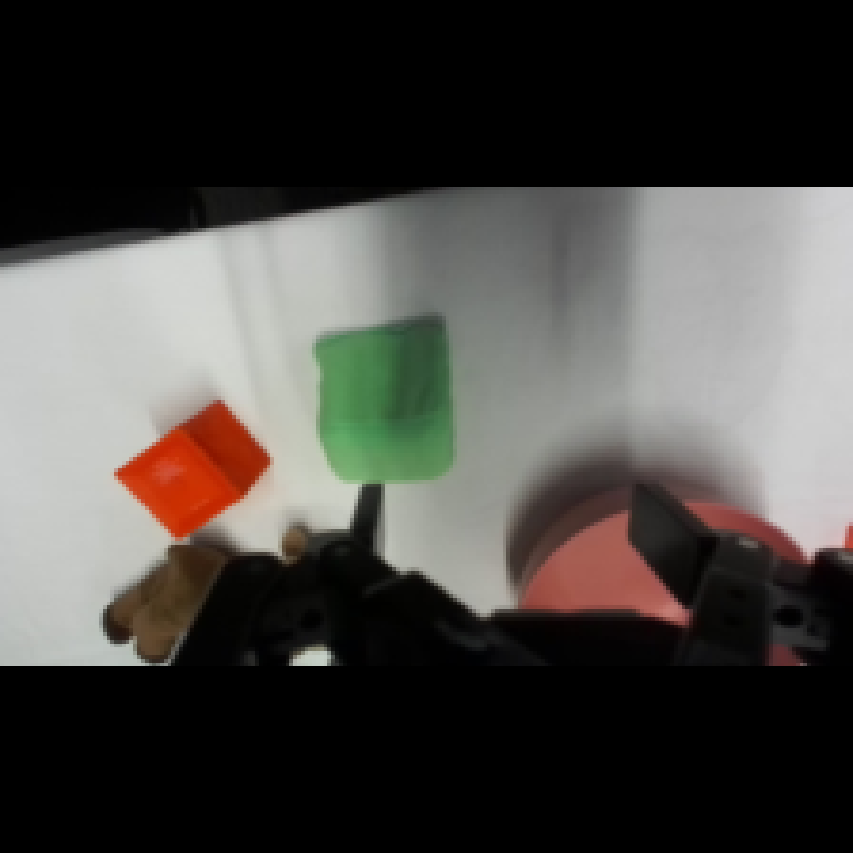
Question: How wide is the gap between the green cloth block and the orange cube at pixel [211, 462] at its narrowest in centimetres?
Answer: 5 cm.

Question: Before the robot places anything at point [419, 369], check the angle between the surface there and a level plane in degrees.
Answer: 36°.

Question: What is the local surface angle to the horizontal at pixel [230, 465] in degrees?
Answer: 88°.

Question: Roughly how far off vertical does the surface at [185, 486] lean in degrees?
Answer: 87°.

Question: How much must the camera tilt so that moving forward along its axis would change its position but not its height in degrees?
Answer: 70°.

